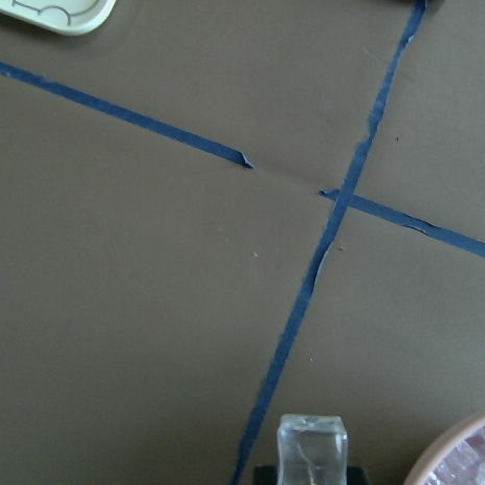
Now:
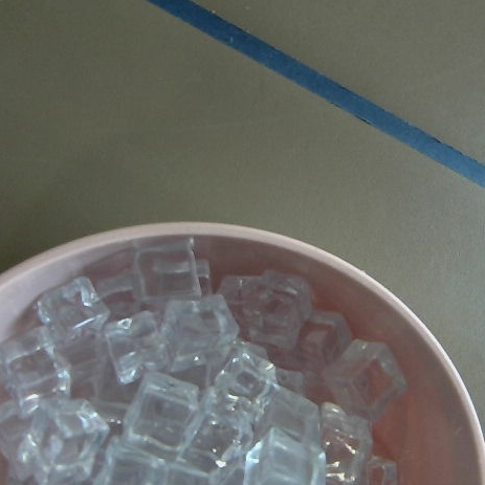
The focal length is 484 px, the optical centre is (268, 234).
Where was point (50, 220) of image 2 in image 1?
[388, 389]
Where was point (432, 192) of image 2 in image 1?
out of view
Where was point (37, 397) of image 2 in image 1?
out of view
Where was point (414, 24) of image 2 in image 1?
out of view
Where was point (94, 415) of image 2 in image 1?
out of view
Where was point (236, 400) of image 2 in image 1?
out of view
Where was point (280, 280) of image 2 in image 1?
out of view
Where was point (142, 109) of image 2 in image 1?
[442, 308]
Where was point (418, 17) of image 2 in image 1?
out of view
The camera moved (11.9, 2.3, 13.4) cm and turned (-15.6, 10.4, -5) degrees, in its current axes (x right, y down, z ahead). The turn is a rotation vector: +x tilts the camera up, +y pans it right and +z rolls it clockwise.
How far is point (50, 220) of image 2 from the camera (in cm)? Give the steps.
In image 1: (388, 389)
Lens distortion: small
With the camera's turn undone = (388, 389) rotated by (15.6, -10.4, 5) degrees = (287, 255)
Shift in x = 287 - 50 = 237 px
Pixels from centre = 287 - 268 = 19 px
Depth = (focal length * move right - pixels from centre * move ahead) / shift = (484 * 11.9 - 19 * 13.4) / 237 = (5759.6 - 254.6) / 237 = 5505 / 237 = 23.2 cm
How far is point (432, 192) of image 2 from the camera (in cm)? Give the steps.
In image 1: out of view, so can't triangulate
Estimated depth: about 25.4 cm
